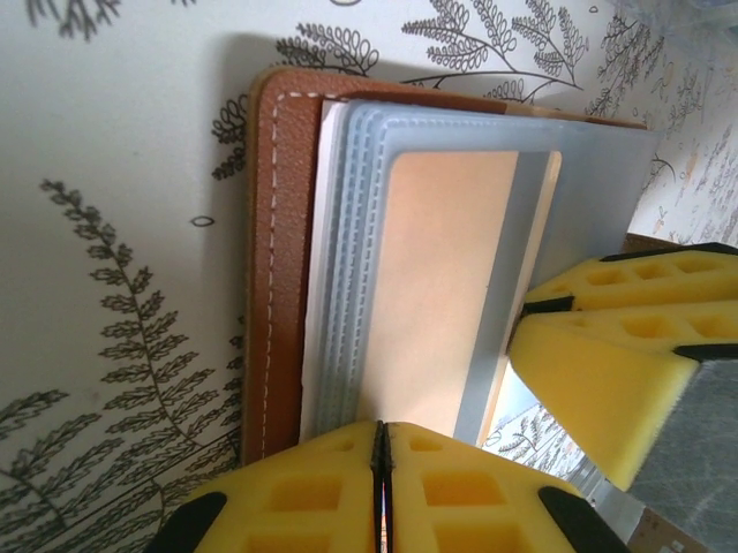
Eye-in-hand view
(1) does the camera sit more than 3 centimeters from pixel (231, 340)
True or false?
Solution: True.
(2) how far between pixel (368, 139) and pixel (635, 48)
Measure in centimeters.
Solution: 12.9 centimeters.
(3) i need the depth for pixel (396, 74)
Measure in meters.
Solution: 0.079 meters.
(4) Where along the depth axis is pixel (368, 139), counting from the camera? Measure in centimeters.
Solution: 6.4 centimeters.
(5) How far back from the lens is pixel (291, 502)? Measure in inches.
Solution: 2.9 inches.
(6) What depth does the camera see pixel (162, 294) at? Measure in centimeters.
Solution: 6.3 centimeters.
